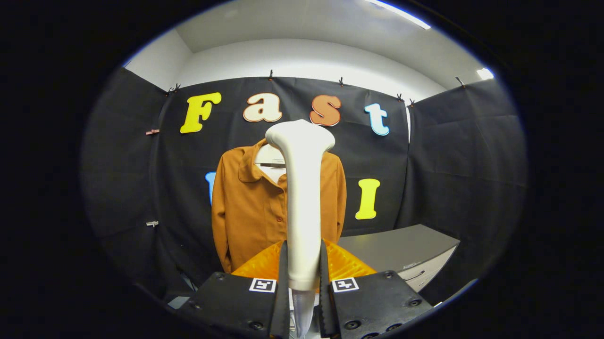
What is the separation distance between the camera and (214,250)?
2.457 feet

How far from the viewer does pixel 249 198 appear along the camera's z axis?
0.44m

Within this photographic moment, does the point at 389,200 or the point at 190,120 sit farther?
the point at 389,200

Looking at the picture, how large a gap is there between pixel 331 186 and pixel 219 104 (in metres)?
0.89

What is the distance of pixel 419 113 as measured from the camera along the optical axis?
86.8 cm

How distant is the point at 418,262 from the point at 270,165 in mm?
622

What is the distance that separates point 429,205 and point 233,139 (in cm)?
132.2

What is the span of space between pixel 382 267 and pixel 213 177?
36.18 inches

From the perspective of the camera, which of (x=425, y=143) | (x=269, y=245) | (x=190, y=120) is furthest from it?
(x=425, y=143)

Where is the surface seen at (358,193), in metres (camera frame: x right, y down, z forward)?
(0.333, 0.129, 0.926)

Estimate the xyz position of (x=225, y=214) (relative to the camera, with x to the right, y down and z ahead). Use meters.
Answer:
(-0.255, 0.140, 0.428)

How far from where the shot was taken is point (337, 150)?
894 millimetres

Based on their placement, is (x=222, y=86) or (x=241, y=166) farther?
(x=222, y=86)

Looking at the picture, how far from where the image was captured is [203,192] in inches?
29.51

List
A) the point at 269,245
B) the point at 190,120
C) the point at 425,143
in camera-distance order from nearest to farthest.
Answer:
the point at 269,245 → the point at 190,120 → the point at 425,143

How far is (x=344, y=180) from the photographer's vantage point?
1.599ft

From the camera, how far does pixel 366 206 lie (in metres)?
0.94

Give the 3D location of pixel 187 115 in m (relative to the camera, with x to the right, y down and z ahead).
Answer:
(-0.792, -0.466, 0.719)

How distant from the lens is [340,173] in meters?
0.49

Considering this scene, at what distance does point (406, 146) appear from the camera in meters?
0.97

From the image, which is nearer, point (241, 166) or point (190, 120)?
point (241, 166)

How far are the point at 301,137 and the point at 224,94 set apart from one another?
99.5cm

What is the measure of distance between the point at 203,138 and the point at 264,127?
38.4cm
